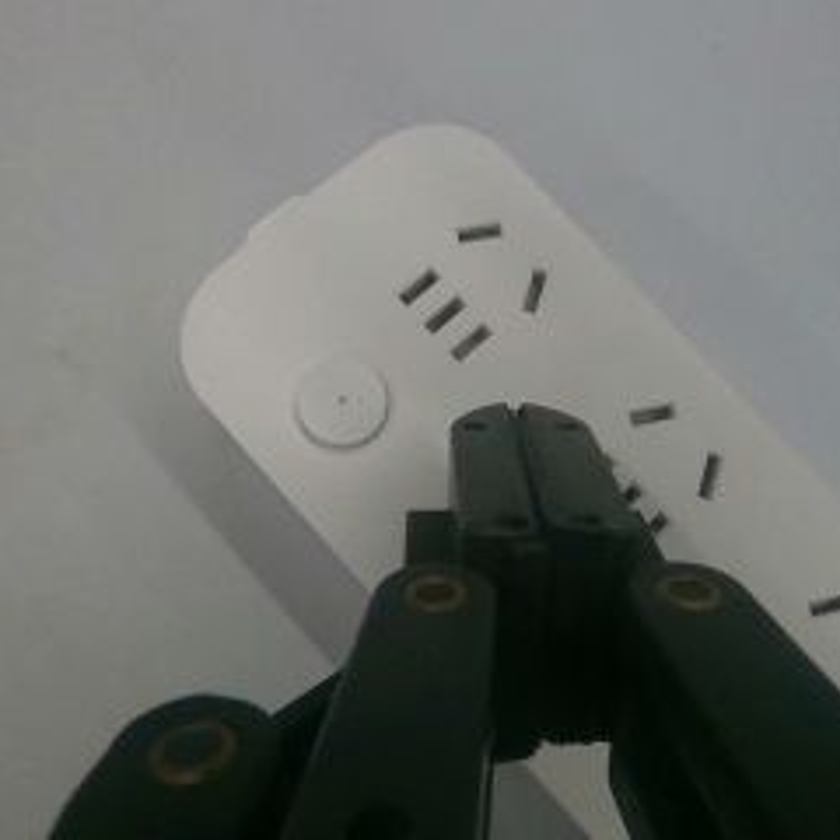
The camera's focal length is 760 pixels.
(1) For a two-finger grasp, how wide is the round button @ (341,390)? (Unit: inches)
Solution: 0.6 inches
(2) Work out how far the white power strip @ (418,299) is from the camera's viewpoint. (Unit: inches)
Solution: 4.9 inches
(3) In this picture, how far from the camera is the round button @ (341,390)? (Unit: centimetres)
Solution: 12.0 centimetres
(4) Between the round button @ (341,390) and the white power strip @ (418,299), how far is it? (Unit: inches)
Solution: 0.8 inches
